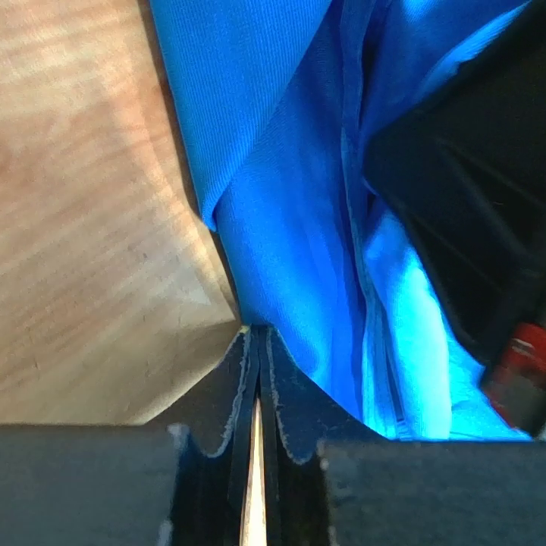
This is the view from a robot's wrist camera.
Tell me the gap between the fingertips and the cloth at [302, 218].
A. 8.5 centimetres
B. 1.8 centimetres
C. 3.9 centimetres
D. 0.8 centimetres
C

